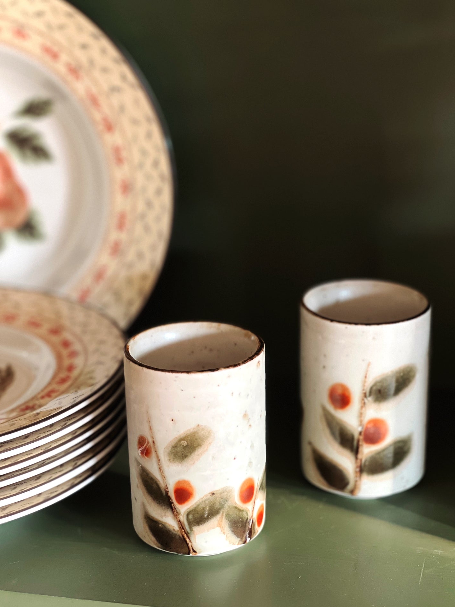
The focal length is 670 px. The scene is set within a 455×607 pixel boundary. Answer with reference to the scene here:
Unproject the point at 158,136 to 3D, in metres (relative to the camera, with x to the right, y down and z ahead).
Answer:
(-0.06, -0.15, 0.60)

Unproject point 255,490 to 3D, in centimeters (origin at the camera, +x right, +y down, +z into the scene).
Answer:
(2, 13, 45)

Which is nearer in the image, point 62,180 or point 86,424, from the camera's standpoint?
point 86,424

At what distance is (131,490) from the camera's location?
460mm

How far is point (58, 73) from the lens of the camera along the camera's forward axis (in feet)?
2.03

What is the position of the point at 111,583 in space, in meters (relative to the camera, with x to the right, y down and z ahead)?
(-0.07, 0.18, 0.42)

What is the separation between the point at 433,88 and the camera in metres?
0.57

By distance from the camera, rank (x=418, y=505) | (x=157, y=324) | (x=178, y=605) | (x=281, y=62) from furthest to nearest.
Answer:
(x=157, y=324) > (x=281, y=62) > (x=418, y=505) > (x=178, y=605)

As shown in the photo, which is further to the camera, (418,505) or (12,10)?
(12,10)

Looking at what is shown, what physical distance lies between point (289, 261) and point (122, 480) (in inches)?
10.1

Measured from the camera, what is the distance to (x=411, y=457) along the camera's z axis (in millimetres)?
497

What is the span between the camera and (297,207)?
630mm

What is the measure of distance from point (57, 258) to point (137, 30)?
9.2 inches

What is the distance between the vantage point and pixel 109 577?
1.40ft

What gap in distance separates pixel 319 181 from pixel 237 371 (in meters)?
0.27

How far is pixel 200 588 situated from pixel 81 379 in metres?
0.17

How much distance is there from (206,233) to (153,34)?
19cm

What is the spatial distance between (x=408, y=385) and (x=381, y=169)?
0.71 feet

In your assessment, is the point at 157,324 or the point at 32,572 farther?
the point at 157,324

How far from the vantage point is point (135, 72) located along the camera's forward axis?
1.93 ft

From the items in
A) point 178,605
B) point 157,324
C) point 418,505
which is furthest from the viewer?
point 157,324

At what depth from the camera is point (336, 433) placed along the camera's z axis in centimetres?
49

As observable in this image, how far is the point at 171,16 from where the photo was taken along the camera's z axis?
23.9 inches
